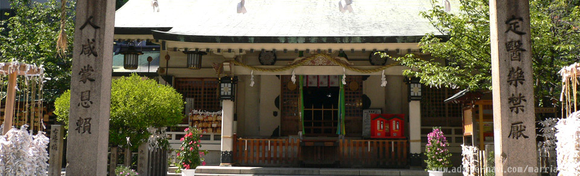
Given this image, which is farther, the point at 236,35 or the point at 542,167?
the point at 236,35

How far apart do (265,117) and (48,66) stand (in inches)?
270

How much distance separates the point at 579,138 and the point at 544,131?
382 centimetres

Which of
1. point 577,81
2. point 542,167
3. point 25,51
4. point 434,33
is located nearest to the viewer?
point 577,81

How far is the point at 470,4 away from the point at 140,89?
7.48m

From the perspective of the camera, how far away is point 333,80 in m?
15.9

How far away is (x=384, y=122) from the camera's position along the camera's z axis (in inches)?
583

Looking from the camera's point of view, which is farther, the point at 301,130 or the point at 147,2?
the point at 147,2

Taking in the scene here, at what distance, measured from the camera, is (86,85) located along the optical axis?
714 cm

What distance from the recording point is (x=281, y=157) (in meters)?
14.4

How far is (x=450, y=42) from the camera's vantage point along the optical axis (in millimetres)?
11148

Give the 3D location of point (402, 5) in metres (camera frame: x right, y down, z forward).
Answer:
(3.78, -2.78, 17.38)

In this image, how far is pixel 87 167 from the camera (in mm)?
7090

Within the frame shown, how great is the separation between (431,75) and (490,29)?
185 inches

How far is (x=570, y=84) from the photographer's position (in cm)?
1124

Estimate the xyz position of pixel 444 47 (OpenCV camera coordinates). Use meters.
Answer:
(3.35, -0.87, 11.13)

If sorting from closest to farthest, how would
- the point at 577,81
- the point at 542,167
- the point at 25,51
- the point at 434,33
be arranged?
1. the point at 577,81
2. the point at 542,167
3. the point at 434,33
4. the point at 25,51

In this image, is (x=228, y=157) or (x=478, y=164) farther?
(x=228, y=157)

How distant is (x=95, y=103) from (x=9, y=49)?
1117 cm

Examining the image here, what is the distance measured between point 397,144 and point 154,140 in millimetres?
6648

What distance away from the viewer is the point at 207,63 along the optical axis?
16328 mm

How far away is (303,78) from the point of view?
51.9ft

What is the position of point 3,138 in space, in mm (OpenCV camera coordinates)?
(-4124, 727, 7422)
